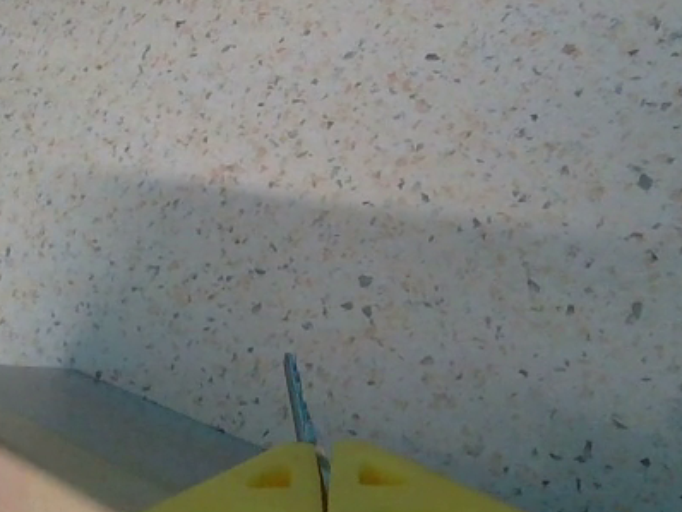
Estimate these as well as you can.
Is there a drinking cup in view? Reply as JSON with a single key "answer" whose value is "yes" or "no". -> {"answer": "no"}
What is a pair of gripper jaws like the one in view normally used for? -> It is used for grasping and holding objects.
I want to know how far the surface at 379,295 is from the camera. No need to be exact. -> 8 in
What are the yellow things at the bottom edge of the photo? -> They are the two fingers of the gripper.
